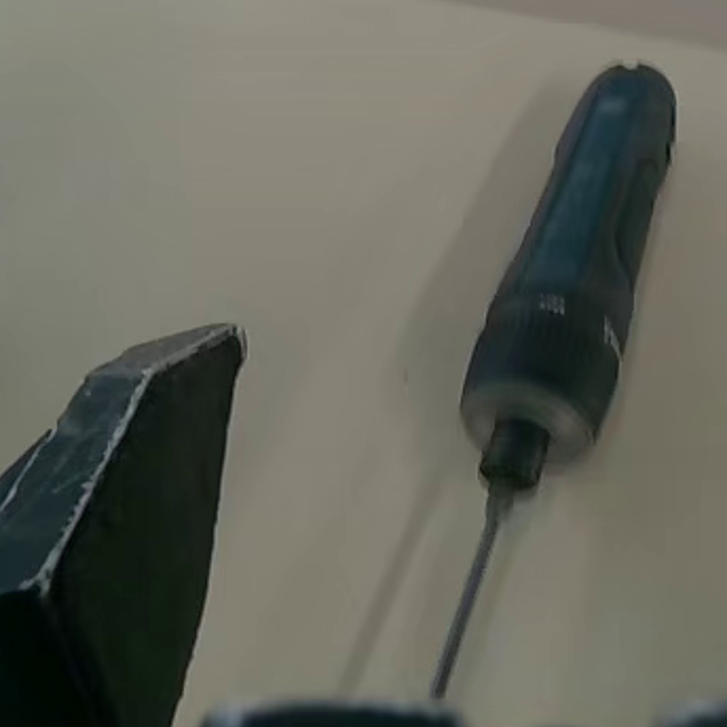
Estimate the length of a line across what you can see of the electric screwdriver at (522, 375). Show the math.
Physical size ≈ 3.5 cm
Edge pixels: (470, 358), (610, 405)
Size in pixels = √((610 − 470)² + (405 − 358)²) = 148 px
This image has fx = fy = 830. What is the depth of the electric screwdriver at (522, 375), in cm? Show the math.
Depth = focal length × physical size / size in pixels = 830 × 3.5 / 148 = 19.6 cm
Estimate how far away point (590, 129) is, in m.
0.26
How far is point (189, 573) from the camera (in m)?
0.08
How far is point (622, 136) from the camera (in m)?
0.25
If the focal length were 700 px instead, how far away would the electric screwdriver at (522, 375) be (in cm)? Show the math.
Depth = focal length × physical size / size in pixels = 700 × 3.5 / 148 = 16.6 cm
